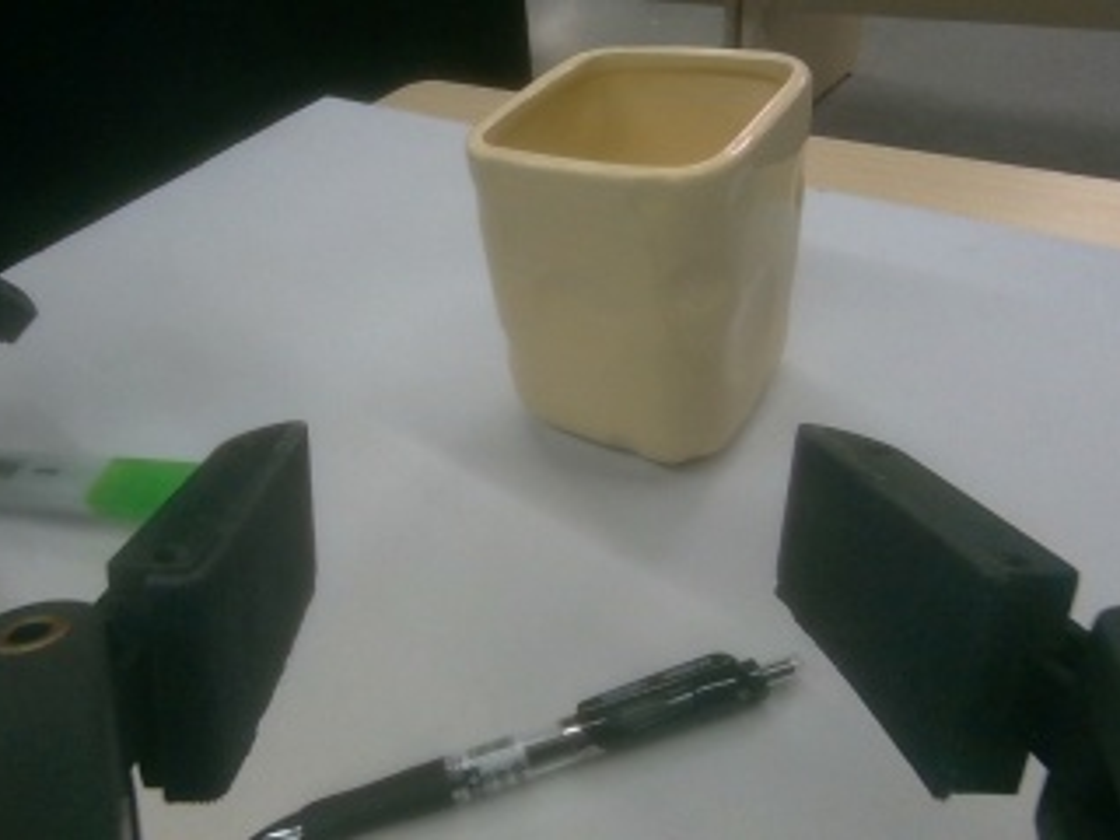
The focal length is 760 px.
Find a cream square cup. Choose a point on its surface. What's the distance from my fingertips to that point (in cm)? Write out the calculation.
Where the fingertips would meet: at (538, 479), depth ≈ 11.2 cm
Cream square cup: at (568, 166), depth ≈ 19.9 cm
Ahead = object depth − fingertip depth = 19.9 − 11.2 = 8.7 cm
Right of the fingertips ≈ 1.5 cm
Down from the fingertips ≈ -7.6 cm
Total distance = √(ahead² + right² + down²) = √(8.7² + 1.5² + (-7.6)²) = 11.6 cm
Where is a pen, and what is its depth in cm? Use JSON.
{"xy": [719, 684], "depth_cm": 19.4}
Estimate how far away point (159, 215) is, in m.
0.491
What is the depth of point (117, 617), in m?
0.068
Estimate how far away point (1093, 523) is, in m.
0.220
